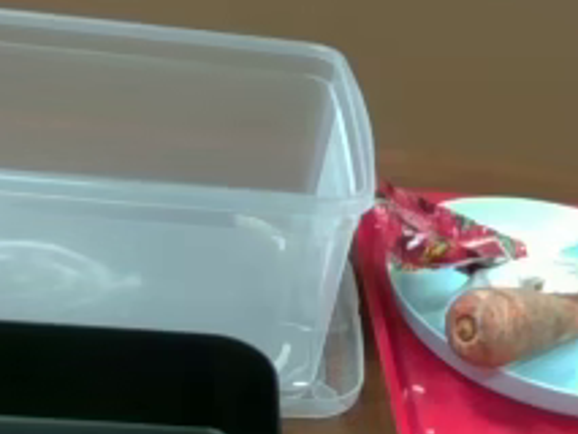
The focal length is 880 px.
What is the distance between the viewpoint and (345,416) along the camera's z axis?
37.1 centimetres

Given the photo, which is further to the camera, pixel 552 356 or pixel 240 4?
pixel 240 4

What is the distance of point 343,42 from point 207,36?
0.466 ft

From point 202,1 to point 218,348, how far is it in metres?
0.302

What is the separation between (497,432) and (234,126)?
218 millimetres

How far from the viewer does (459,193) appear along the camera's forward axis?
53.6 cm

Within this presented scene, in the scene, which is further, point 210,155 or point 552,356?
point 210,155

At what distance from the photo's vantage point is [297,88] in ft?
1.549

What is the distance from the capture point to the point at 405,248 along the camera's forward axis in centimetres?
38.6

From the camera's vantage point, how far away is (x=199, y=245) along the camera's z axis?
32.7 centimetres

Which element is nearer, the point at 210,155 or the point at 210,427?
the point at 210,427

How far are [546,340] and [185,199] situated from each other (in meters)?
0.172

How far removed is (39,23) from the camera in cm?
46.0

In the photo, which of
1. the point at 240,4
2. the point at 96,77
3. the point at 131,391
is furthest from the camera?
the point at 240,4

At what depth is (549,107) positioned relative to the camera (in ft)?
2.011

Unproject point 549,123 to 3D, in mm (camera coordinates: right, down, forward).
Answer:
(183, -65, 619)

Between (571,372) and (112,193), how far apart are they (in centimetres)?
22.7

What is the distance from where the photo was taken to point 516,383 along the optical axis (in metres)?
0.375

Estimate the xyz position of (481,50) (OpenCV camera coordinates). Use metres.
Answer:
(0.129, -0.110, 0.593)

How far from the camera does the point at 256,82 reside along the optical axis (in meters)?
0.471

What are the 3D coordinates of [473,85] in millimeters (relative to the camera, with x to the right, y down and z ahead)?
(126, -89, 604)

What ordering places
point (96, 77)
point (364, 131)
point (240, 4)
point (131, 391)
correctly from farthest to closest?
1. point (240, 4)
2. point (96, 77)
3. point (364, 131)
4. point (131, 391)

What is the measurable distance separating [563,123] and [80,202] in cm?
40.9
